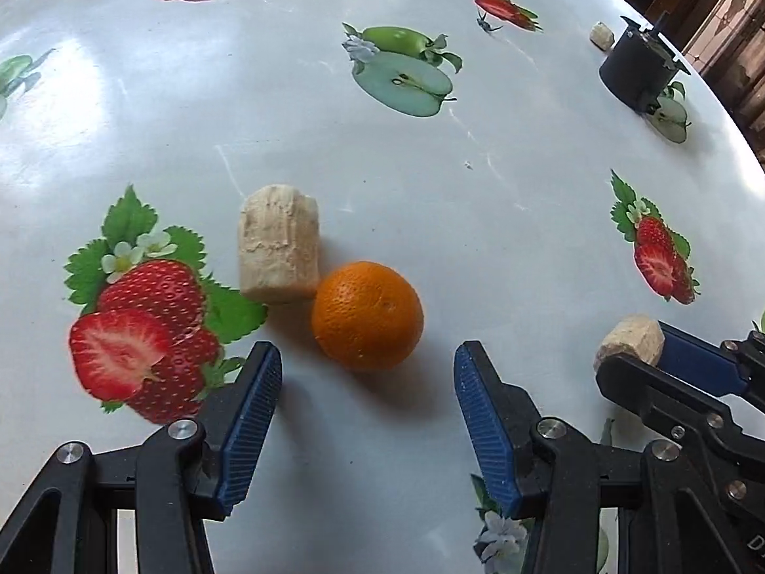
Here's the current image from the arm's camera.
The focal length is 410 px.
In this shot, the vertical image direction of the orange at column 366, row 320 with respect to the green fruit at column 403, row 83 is down.
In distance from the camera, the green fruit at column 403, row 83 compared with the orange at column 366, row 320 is farther.
